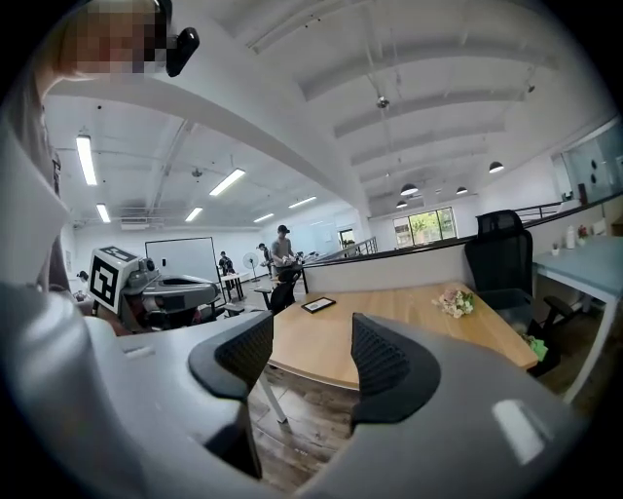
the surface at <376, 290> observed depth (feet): 3
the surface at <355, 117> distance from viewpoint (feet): 8
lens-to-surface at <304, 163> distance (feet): 5
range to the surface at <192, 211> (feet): 12
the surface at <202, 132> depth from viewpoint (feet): 6
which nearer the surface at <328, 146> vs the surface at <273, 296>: surface at <273, 296>
